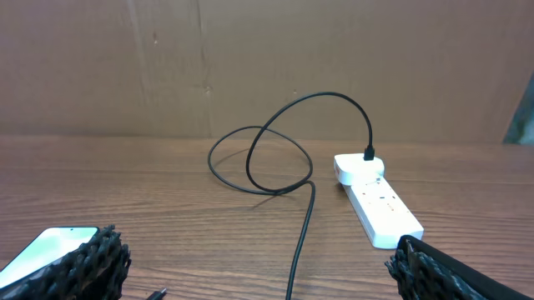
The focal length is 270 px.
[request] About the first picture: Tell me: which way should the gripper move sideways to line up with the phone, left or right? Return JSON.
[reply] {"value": "left"}
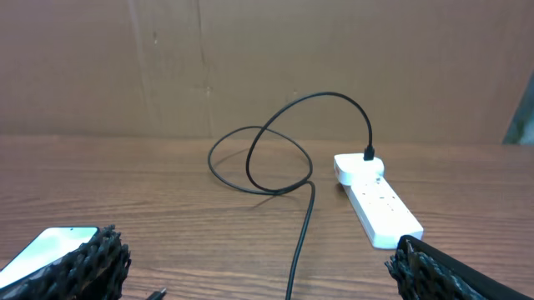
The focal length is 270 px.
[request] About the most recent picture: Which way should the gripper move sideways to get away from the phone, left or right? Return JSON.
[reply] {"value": "right"}
